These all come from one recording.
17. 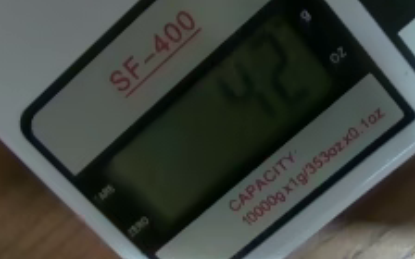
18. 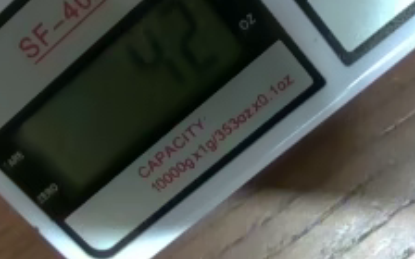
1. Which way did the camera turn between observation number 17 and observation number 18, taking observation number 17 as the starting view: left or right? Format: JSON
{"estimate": "right"}
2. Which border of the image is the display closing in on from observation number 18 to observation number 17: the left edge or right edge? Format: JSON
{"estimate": "right edge"}
